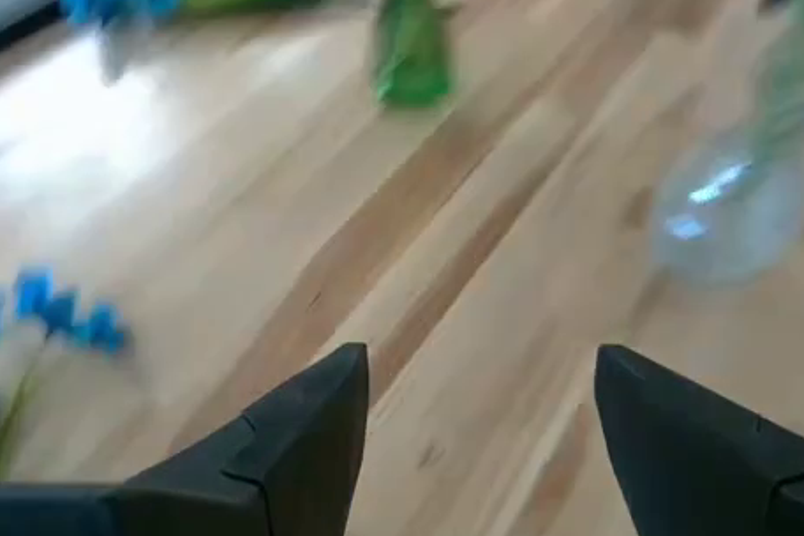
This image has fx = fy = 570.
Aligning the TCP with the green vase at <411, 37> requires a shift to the left.
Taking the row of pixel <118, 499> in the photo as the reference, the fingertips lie above it.
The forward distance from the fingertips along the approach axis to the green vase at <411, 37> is 0.334 metres.
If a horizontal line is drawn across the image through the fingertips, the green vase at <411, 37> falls above it.
